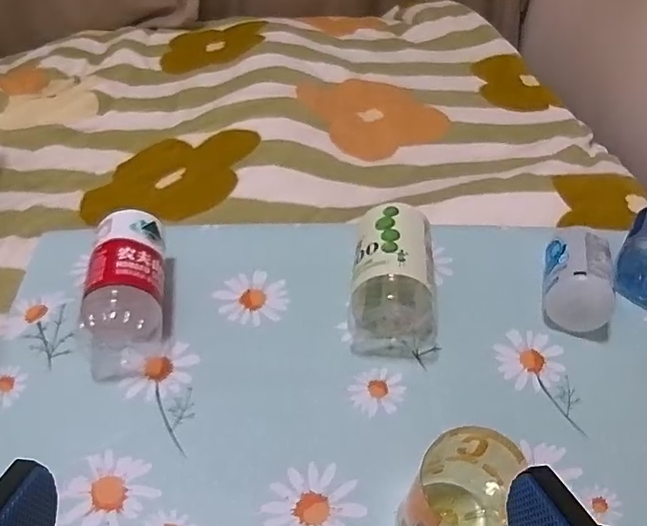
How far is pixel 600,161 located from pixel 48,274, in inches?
34.2 in

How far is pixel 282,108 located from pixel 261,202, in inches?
10.0 in

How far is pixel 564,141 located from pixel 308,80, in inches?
20.2 in

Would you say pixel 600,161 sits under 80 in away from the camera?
yes

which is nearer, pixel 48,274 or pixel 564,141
pixel 48,274

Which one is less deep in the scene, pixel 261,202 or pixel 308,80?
pixel 261,202

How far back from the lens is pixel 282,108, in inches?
37.2 in

